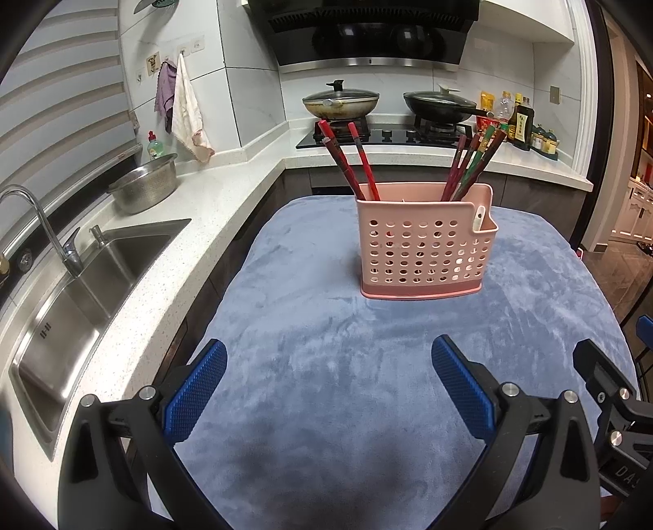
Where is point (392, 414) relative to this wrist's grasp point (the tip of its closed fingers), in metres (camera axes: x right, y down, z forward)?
(0.069, 0.121, 0.090)

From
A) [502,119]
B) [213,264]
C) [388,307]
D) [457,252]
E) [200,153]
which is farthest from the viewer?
[502,119]

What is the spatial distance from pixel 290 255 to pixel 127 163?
90.8 centimetres

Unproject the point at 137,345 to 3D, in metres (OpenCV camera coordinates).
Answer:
(-0.253, 0.108, 0.252)

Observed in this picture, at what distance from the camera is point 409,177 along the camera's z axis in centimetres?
77.2

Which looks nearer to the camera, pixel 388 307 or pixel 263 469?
pixel 263 469

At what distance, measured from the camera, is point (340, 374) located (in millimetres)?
263

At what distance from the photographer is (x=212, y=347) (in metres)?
0.10

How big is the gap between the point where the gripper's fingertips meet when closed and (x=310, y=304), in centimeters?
22.2

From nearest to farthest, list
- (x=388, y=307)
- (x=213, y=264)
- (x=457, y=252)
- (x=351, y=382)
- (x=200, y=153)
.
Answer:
(x=351, y=382) < (x=457, y=252) < (x=388, y=307) < (x=213, y=264) < (x=200, y=153)

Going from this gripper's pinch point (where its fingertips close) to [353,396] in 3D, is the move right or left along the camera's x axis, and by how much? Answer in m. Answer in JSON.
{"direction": "right", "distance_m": 0.028}

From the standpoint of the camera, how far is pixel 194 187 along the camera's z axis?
0.68m

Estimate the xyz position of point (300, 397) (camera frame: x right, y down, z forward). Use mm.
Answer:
(-29, 145, 244)

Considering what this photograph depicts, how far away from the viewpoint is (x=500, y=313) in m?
0.28

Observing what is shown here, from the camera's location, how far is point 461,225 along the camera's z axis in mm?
261

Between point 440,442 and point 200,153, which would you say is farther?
point 200,153

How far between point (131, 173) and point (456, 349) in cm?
101.2

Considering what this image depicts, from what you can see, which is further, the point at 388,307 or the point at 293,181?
the point at 293,181

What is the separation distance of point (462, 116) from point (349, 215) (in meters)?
0.73

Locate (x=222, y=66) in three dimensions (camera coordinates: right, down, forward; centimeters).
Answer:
(-33.5, -63.8, 56.7)

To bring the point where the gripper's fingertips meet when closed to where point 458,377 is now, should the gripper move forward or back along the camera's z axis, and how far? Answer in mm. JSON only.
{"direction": "back", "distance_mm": 49}

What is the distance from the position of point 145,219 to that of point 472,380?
0.77 meters

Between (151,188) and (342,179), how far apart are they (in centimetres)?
62.0

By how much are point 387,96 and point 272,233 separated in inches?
41.38

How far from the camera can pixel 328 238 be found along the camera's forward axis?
18.68 inches

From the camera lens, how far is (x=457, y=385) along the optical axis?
0.267 feet

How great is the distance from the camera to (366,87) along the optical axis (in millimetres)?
1036
